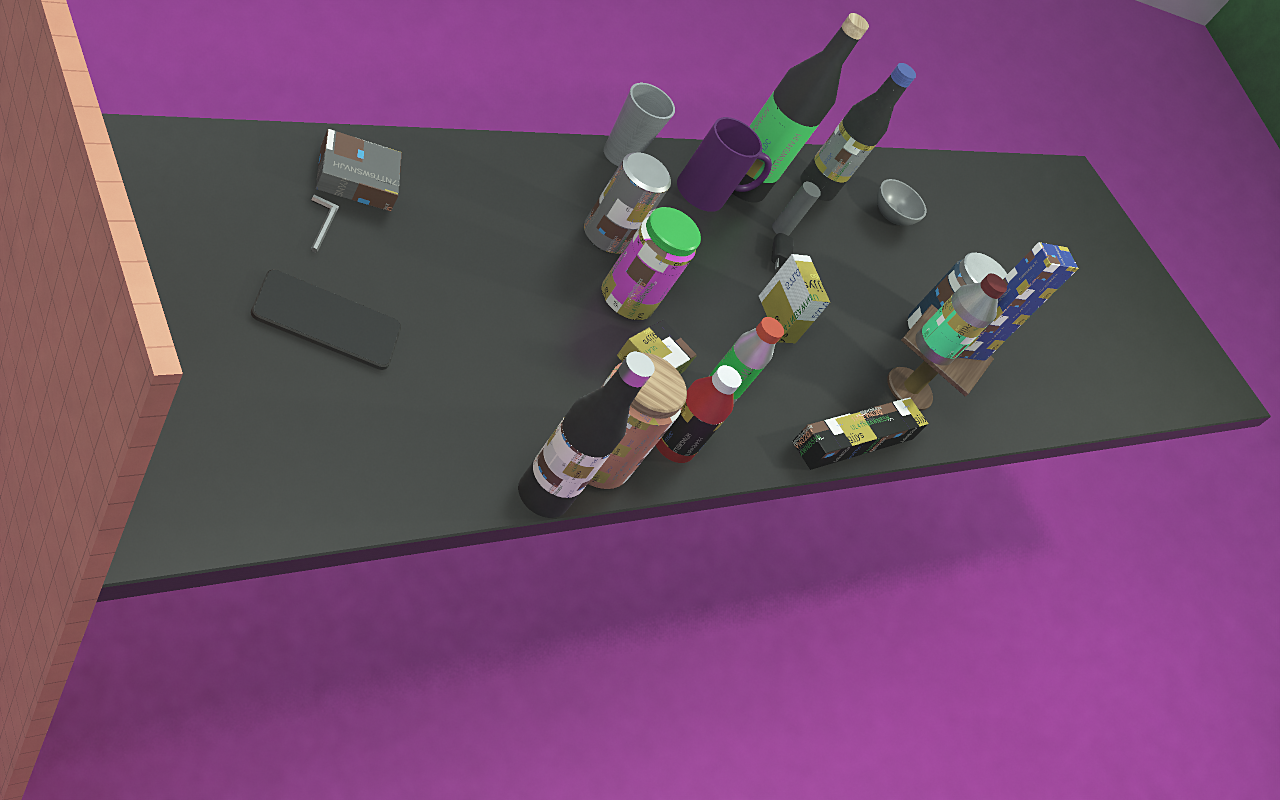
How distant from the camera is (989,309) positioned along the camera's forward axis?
69.09 inches

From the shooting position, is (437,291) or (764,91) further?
(764,91)

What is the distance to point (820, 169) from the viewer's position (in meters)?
2.064

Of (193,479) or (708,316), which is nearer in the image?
(193,479)

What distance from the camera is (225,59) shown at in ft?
9.282

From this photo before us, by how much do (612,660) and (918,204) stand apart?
897 millimetres

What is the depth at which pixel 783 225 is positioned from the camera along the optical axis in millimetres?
1982

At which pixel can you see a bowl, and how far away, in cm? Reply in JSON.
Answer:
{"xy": [900, 203], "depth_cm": 217.0}

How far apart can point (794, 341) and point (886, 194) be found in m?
0.418

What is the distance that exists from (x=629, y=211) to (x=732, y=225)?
0.254m

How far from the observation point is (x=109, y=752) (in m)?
1.921

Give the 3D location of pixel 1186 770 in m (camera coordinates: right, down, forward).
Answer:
(1.097, 0.744, 2.868)

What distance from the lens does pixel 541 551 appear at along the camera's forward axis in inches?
96.72

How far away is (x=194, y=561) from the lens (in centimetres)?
128.8

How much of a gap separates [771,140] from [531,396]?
1.857 ft

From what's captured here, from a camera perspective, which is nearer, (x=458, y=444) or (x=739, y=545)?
(x=458, y=444)

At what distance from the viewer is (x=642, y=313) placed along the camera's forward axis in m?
1.736

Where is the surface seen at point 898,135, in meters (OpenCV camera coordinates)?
(0.696, -0.712, 3.847)
